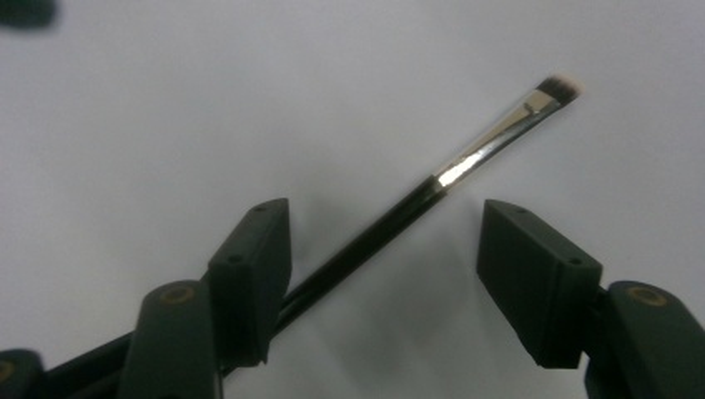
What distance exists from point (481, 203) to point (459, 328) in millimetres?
41

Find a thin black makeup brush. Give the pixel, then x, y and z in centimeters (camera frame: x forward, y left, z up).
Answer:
[466, 163], at (11.5, -3.6, 1.1)

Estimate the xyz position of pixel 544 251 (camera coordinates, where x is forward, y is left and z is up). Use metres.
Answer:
(0.071, -0.038, -0.010)

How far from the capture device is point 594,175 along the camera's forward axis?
4.48 inches

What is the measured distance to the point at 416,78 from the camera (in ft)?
0.375

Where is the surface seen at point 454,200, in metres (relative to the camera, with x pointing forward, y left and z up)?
(0.115, -0.033, 0.000)

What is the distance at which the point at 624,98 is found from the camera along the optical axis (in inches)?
4.44

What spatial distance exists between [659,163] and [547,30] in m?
0.055

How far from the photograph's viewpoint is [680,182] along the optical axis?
0.113 meters

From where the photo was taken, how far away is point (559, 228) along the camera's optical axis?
11.4 cm

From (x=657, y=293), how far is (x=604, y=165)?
0.061 meters

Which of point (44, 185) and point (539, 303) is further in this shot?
point (44, 185)

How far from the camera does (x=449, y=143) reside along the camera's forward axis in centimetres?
11.5

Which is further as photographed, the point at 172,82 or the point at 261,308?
the point at 172,82

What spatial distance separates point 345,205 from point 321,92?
3.7 cm

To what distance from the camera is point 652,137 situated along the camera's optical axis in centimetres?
11.3

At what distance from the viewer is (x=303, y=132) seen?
4.55 inches
